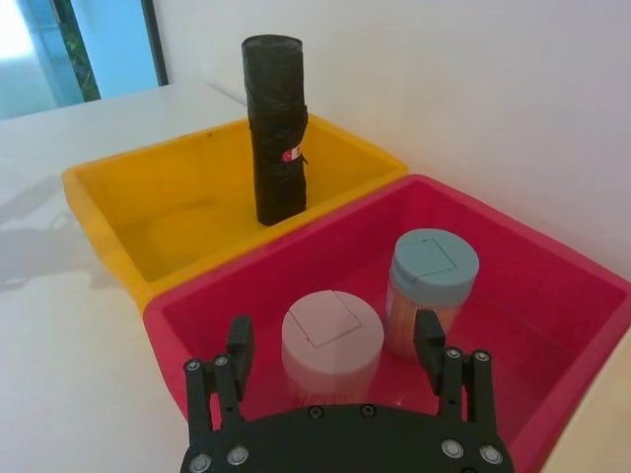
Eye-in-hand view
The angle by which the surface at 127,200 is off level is 87°.
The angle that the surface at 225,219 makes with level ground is 1°.
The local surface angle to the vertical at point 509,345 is 88°.
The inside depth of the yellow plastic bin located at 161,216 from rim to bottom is 7.0 cm.
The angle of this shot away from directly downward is 49°.
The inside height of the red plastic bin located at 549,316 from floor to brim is 7.3 cm.
